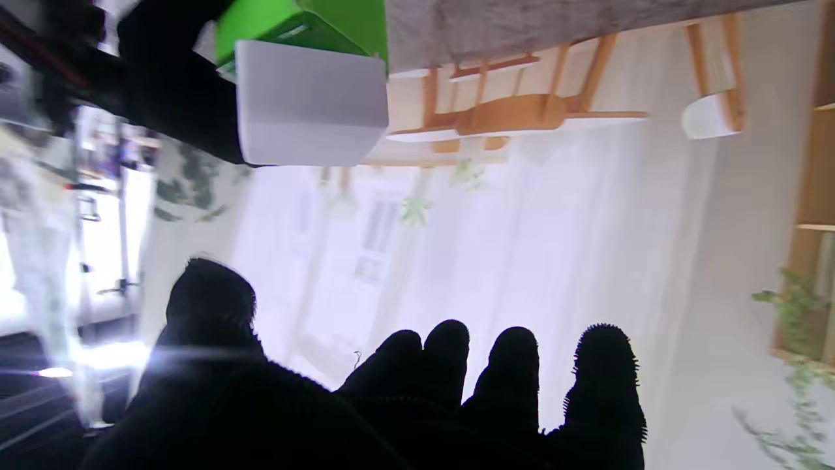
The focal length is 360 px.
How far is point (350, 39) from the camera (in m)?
0.15
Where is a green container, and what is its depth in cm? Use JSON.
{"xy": [329, 25], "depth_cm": 13.8}
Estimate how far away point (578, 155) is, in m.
0.44
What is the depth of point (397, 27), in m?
0.48
